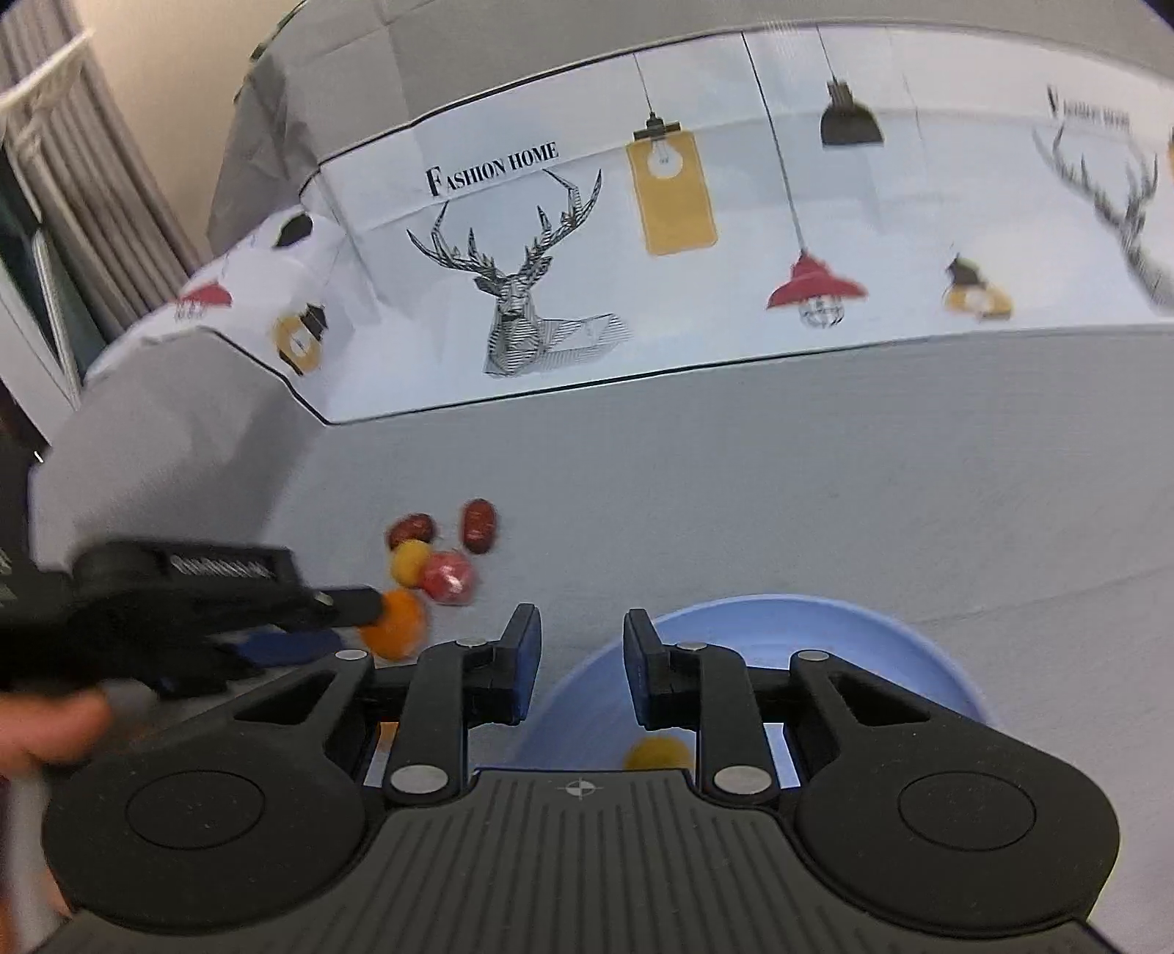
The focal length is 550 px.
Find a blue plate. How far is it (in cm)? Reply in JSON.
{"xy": [585, 726], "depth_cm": 21.8}
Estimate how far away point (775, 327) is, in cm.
37.7
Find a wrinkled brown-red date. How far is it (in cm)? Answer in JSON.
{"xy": [478, 521], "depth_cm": 31.6}
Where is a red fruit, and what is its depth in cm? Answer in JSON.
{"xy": [446, 577], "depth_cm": 28.6}
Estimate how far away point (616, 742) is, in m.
0.215
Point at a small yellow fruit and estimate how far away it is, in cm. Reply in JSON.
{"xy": [409, 558], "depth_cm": 30.7}
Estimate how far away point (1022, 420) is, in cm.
25.4
